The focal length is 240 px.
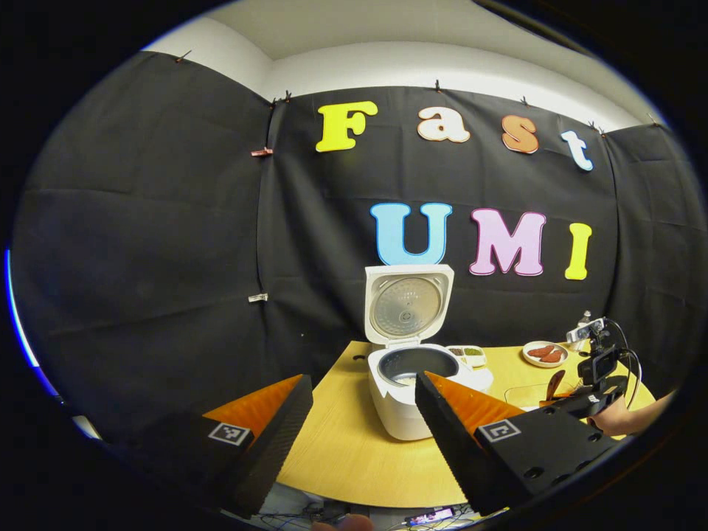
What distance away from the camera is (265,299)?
1.000m

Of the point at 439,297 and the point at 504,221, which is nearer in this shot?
the point at 439,297

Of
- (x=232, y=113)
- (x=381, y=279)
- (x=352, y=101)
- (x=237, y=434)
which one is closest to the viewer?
(x=237, y=434)

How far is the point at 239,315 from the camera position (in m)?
0.876

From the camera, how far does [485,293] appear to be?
879 mm

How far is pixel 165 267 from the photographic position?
1.880ft

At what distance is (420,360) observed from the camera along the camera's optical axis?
59.4 cm

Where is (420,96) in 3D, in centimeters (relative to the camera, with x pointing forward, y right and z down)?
(81.6, 31.4, -91.0)

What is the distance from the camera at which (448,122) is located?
0.815 metres

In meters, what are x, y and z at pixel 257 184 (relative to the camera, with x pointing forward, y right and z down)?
(0.961, -0.443, -0.421)

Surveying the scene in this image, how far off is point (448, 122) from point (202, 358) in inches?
58.41

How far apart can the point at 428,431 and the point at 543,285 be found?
0.889 meters

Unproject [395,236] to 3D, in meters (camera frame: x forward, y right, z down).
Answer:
(0.937, 0.168, -0.134)

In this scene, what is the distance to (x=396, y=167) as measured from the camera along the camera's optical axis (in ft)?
2.942

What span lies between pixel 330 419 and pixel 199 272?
67.3 cm

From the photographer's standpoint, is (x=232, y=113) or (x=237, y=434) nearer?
(x=237, y=434)

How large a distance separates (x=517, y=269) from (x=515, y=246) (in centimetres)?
11.1

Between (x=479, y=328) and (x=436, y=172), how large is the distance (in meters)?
0.776

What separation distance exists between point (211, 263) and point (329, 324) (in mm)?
593

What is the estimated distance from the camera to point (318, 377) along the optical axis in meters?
1.089

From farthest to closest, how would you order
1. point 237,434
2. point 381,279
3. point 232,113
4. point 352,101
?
point 352,101 > point 232,113 > point 381,279 > point 237,434

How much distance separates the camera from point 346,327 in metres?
1.027
